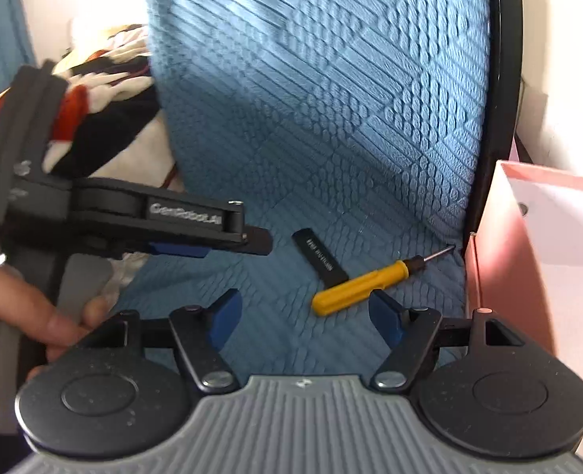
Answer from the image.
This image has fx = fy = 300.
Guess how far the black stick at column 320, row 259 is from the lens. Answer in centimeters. Approximately 29.8 cm
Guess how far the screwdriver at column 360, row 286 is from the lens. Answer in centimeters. Approximately 25.7 cm
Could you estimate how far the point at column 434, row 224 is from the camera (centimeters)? Approximately 28.4 cm
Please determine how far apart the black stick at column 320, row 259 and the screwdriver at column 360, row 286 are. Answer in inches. Approximately 2.2 in
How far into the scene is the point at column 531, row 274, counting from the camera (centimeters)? Approximately 12.3 cm
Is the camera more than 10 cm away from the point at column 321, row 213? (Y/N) Y
